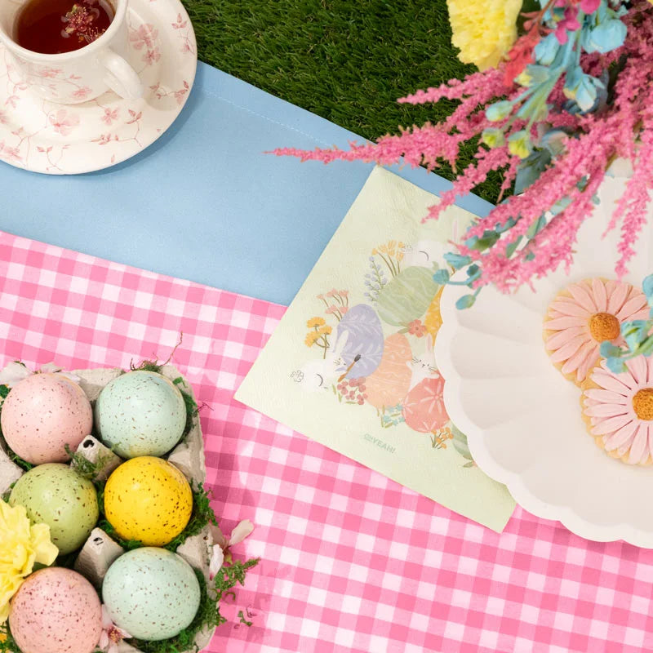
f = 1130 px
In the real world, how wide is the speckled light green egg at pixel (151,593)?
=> about 1.8 inches
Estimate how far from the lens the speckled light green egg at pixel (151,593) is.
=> about 20.7 inches
